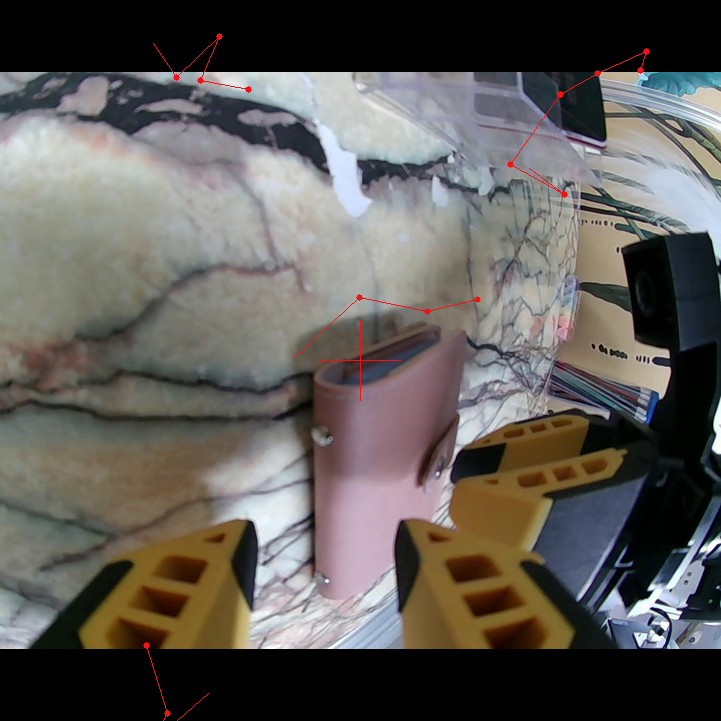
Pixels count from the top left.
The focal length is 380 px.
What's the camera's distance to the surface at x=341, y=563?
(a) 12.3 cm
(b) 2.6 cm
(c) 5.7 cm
a
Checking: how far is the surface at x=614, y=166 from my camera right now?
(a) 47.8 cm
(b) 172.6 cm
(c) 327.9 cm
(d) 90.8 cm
a
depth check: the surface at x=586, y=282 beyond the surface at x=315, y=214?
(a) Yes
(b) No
a
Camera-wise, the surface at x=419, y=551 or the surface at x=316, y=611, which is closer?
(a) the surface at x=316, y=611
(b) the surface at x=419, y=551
b
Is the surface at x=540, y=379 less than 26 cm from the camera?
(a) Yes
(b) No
b
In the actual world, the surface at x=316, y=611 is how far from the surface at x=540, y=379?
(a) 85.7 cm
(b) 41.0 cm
b
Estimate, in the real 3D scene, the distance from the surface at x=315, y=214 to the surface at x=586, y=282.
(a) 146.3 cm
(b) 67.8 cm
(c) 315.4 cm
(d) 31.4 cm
b
